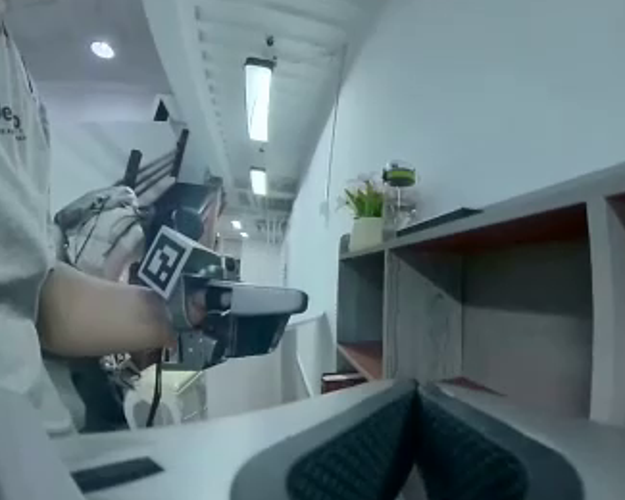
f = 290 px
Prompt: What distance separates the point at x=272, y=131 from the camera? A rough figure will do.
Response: 3.3 m

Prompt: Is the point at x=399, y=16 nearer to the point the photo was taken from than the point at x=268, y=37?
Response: yes

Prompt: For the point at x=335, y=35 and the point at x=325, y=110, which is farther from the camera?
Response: the point at x=325, y=110

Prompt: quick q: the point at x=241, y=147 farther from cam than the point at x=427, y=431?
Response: yes

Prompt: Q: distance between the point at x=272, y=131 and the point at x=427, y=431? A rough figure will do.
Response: 3.5 m

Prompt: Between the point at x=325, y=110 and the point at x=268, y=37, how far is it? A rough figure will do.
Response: 0.7 m

